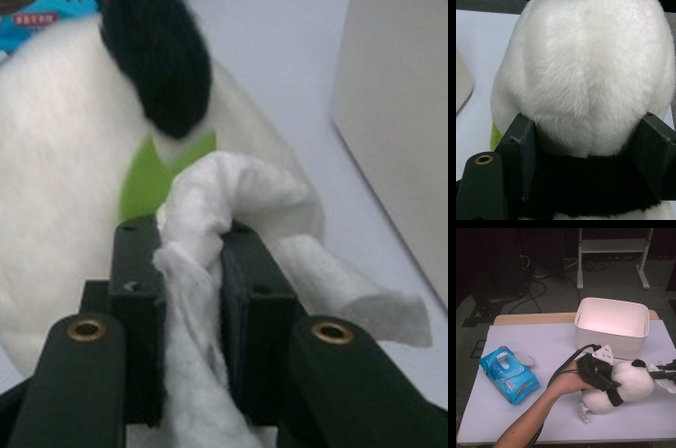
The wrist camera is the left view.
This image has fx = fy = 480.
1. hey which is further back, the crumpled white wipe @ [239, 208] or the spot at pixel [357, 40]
spot at pixel [357, 40]
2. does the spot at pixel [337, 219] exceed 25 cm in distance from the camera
Yes.
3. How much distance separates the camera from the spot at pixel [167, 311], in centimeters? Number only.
8.1
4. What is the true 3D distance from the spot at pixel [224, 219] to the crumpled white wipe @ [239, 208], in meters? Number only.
0.013
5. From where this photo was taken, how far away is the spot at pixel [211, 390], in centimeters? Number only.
7.5
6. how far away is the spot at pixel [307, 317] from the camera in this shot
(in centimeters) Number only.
7.5
